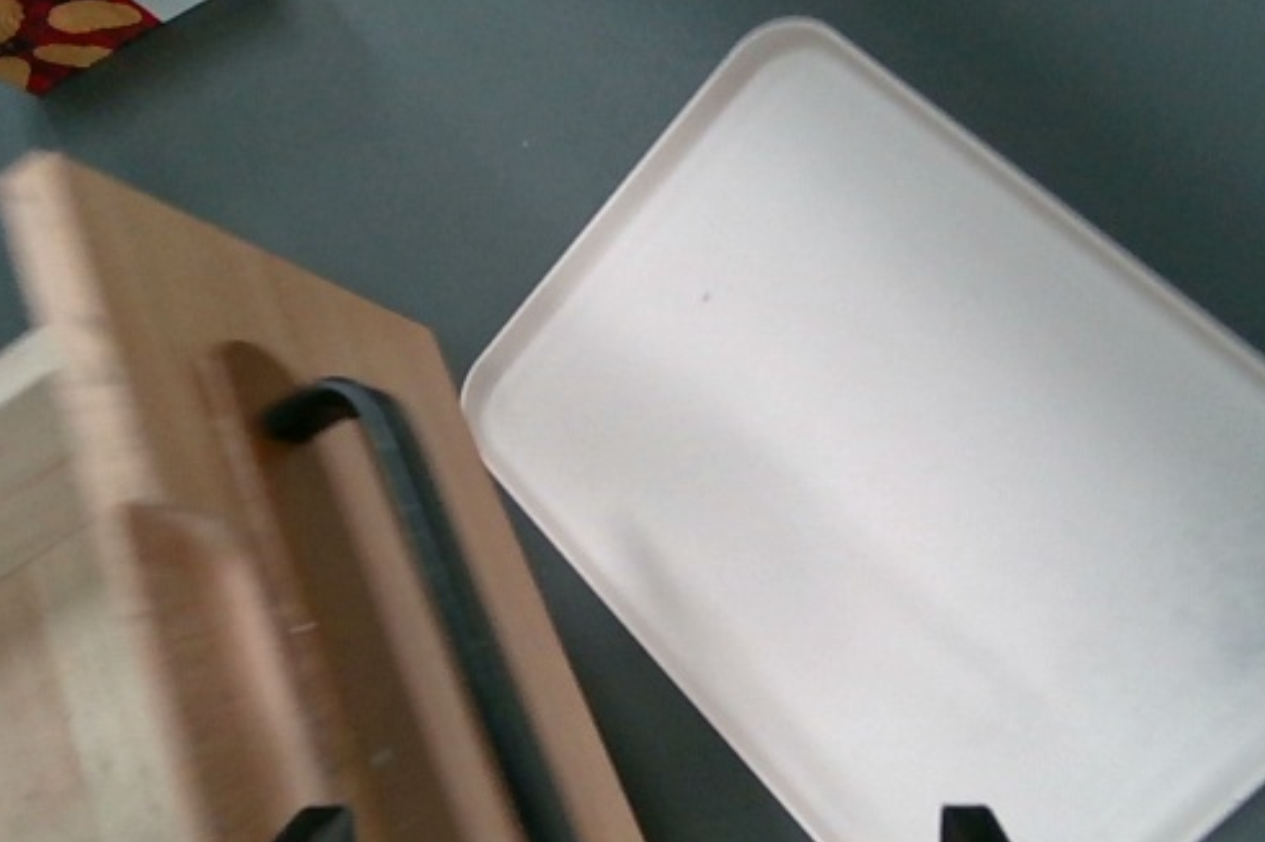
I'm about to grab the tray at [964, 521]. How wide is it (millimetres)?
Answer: about 274 millimeters
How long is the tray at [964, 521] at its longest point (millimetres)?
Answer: about 386 millimeters
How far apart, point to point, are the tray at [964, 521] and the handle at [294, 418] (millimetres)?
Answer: about 287 millimeters
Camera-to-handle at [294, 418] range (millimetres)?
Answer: about 238 millimeters
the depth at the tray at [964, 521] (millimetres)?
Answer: about 429 millimeters
